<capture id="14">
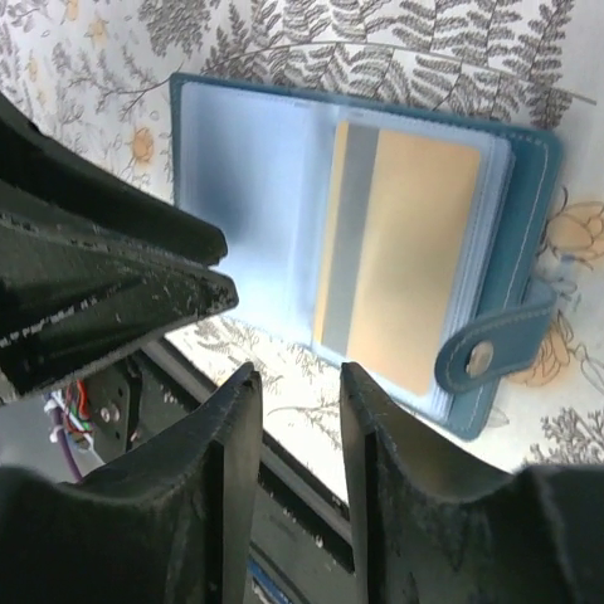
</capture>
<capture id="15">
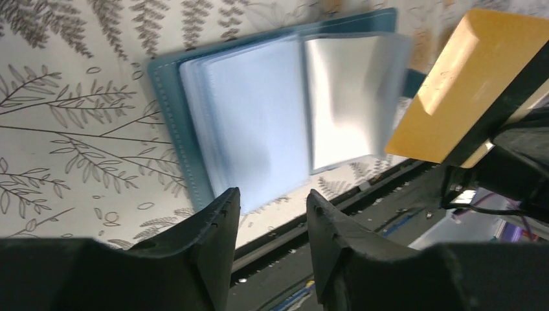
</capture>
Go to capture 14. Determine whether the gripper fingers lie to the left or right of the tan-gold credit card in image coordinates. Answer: left
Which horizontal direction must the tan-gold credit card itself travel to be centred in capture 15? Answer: left
